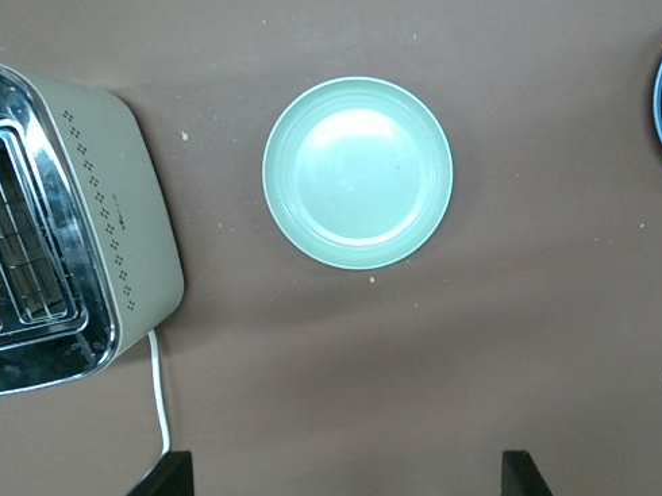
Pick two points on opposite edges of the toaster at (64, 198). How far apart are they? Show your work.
True size: about 24.4 cm
Edge pixels: (64, 83), (64, 381)
Apparent size = 381 - 83 = 298 px
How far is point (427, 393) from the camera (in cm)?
62.6
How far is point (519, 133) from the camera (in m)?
0.569
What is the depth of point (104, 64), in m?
0.537
